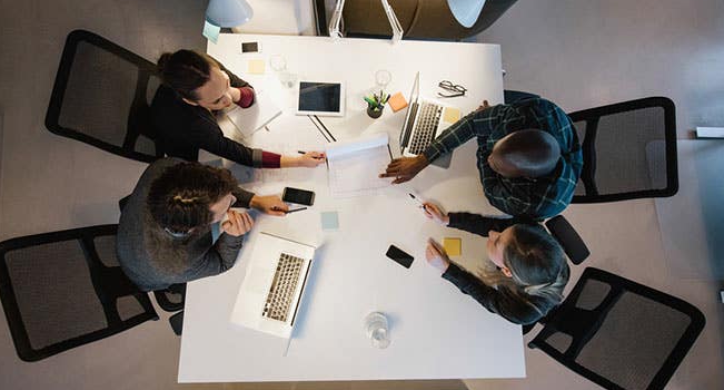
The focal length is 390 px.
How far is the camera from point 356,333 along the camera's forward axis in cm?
153

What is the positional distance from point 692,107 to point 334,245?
2664 millimetres

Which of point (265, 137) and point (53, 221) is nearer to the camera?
point (265, 137)

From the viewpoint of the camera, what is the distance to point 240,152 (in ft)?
5.08

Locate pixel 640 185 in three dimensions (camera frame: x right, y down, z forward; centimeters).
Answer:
(118, -4, 168)

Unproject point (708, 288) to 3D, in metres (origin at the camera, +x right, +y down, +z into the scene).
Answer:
(2.11, 0.57, 2.40)

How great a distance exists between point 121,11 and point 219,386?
2.40 meters

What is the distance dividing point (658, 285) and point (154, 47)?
3449mm

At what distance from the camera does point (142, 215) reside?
138 centimetres

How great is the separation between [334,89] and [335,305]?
911 mm

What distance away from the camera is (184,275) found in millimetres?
1402

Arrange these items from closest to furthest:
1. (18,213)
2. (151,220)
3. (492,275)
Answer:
(151,220)
(492,275)
(18,213)

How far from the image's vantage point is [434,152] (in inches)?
63.2

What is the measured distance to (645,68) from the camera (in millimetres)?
2689

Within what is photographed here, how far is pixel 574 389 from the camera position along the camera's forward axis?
2293 millimetres

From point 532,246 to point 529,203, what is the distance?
0.24 m

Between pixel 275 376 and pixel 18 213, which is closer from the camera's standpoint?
pixel 275 376

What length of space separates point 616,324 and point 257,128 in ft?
5.61

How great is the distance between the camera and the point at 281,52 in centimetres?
172

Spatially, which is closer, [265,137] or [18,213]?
[265,137]

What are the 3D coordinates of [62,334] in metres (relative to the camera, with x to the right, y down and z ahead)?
(-1.12, 0.52, 1.43)

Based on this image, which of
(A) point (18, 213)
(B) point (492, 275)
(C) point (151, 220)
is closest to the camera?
(C) point (151, 220)

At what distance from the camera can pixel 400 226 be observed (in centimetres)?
162
